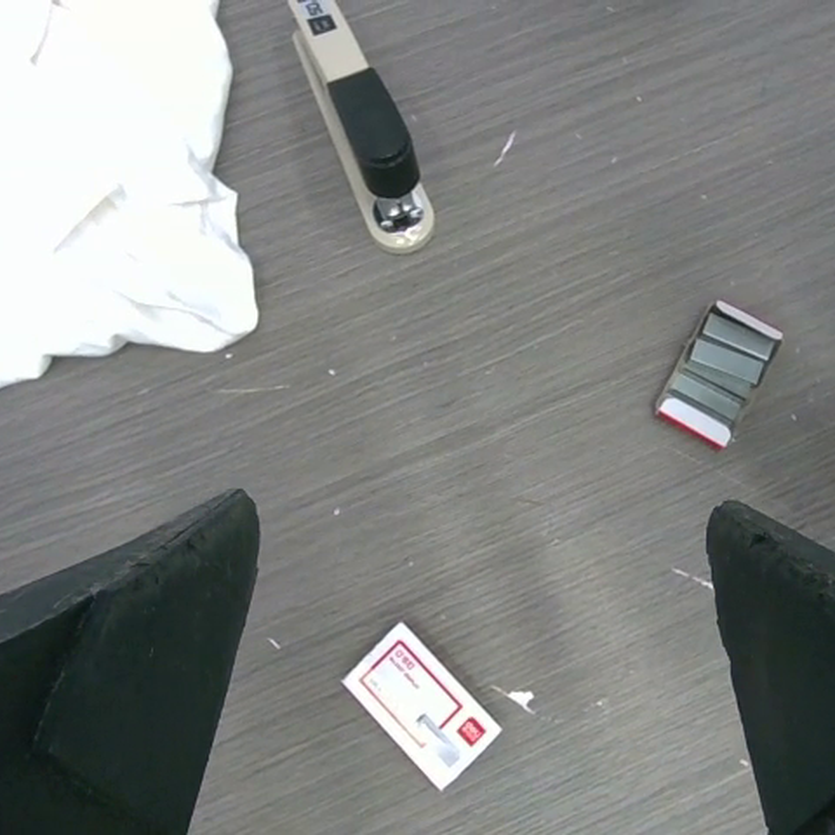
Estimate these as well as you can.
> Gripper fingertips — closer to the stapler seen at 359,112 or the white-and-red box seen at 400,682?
the white-and-red box
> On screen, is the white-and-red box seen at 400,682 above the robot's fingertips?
no
